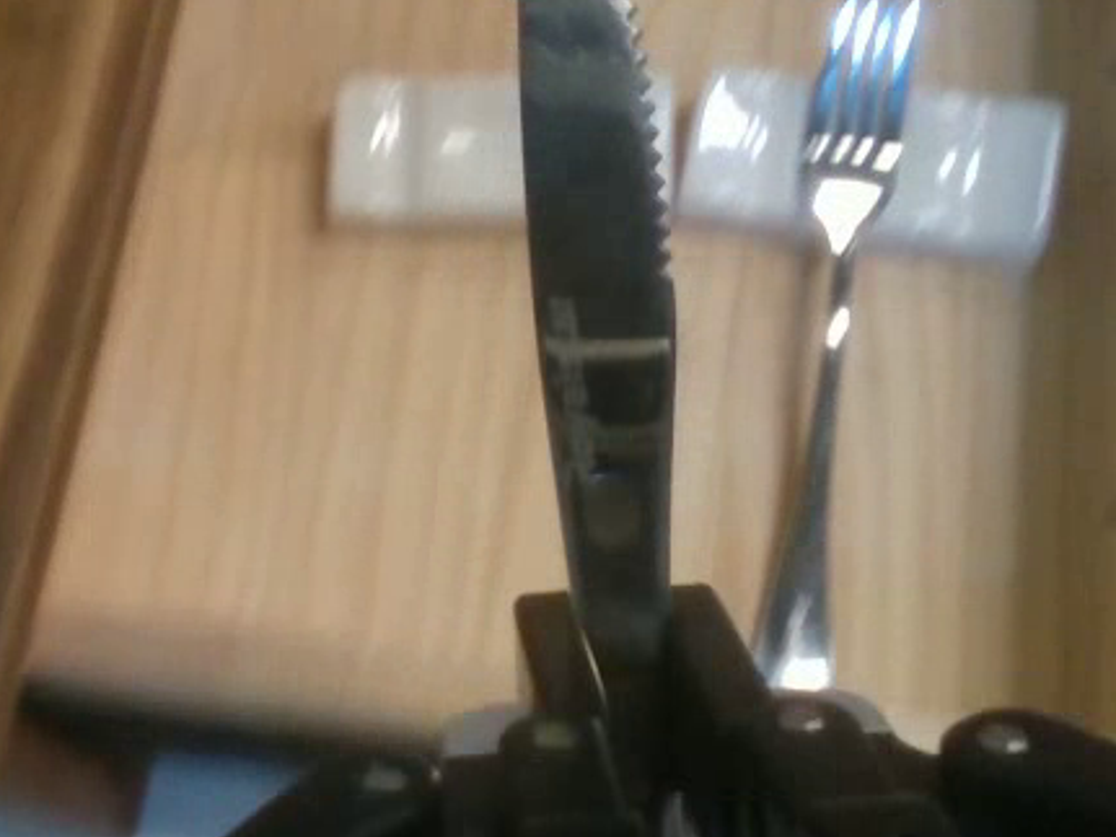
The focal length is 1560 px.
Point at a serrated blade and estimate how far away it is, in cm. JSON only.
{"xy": [589, 130], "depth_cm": 14.7}
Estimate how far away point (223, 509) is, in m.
0.461
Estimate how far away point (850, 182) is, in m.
0.451
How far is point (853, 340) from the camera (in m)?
0.455
